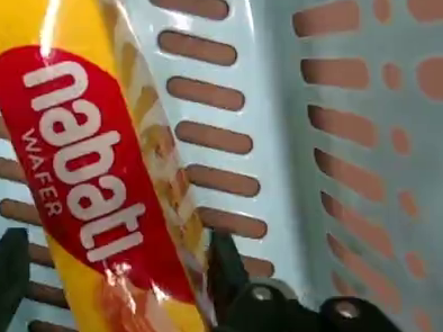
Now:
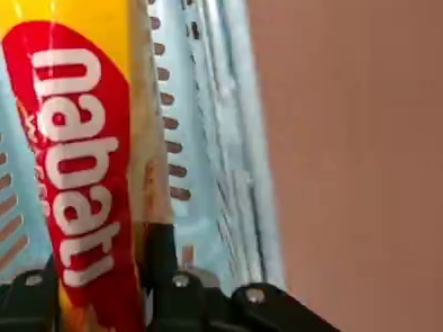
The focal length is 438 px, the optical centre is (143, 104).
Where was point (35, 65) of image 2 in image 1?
moved
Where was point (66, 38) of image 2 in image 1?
moved
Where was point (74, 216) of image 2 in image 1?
moved
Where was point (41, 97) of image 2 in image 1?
moved
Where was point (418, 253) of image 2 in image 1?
out of view
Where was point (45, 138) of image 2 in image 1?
moved
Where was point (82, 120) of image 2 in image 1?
moved
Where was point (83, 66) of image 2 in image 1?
moved
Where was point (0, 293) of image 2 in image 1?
on the gripper
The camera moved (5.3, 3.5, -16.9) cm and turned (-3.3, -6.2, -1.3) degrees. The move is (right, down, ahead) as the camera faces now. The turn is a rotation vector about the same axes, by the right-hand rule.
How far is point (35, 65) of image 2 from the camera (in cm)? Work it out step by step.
Match in image 1: it moved, so can't triangulate
Depth: about 8.8 cm
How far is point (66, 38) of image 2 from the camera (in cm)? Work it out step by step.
Match in image 1: it moved, so can't triangulate
Depth: about 8.7 cm
